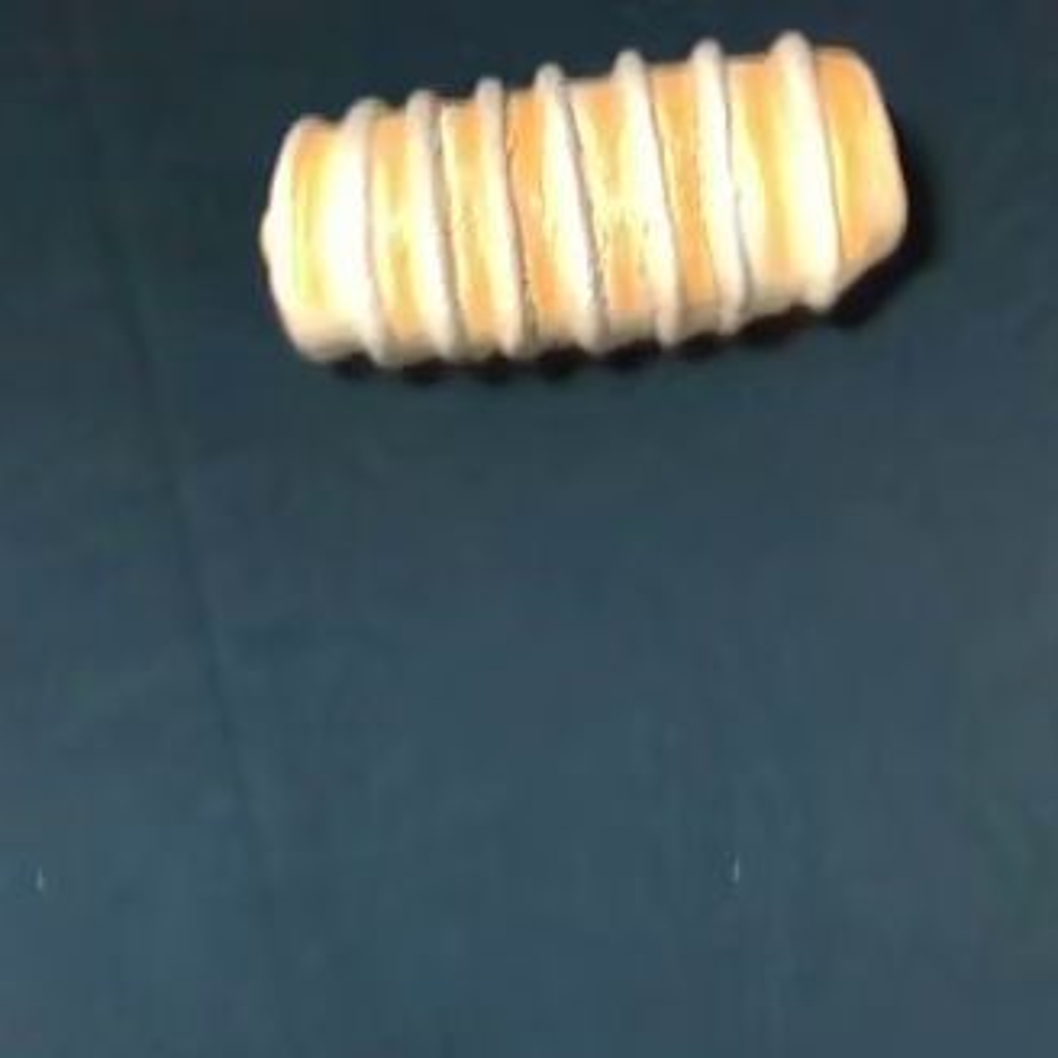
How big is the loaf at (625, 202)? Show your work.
Physical span: about 14.3 cm
Opposite edges: (267, 262), (897, 157)
Apparent span = sqrt((897 - 267)^2 + (262 - 157)^2) = 639 px
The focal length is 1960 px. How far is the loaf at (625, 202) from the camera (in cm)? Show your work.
Distance = focal length * physical span / apparent span = 1960 * 14.3 / 639 = 43.9 cm
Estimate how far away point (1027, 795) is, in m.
0.456
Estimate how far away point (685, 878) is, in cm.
45.6
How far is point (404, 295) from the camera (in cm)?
44.0
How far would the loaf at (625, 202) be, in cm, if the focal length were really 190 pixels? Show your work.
Distance = focal length * physical span / apparent span = 190 * 14.3 / 639 = 4.3 cm
